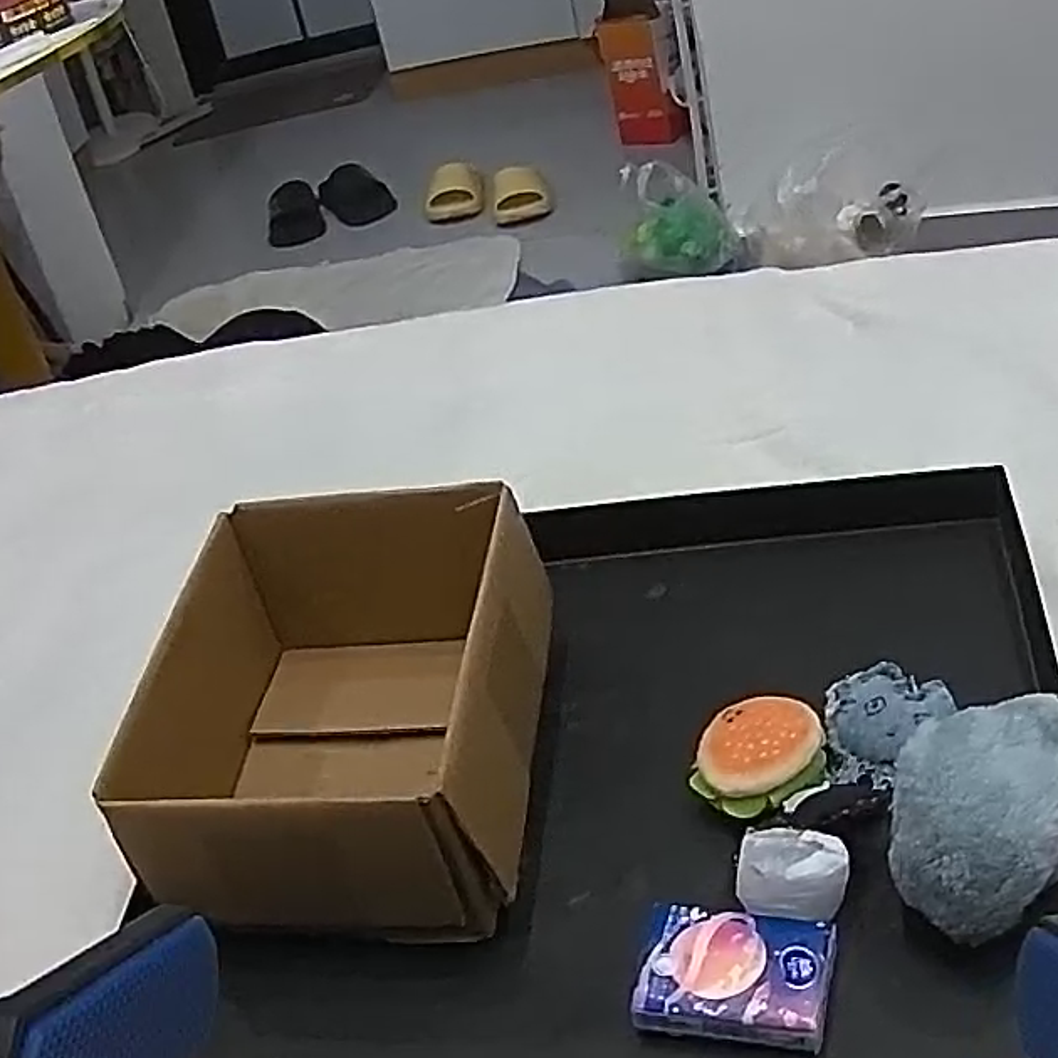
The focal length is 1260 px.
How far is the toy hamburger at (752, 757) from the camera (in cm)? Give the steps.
Actual size ≈ 5.9 cm
Edge pixels: (697, 792), (818, 716)
Size in the image = sqrt((818 - 697)^2 + (792 - 716)^2) = 143 px
Depth = focal length * actual size / size in the image = 1260 * 5.9 / 143 = 52.0 cm
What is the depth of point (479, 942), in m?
0.495
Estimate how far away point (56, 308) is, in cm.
191.1
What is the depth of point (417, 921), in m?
0.477
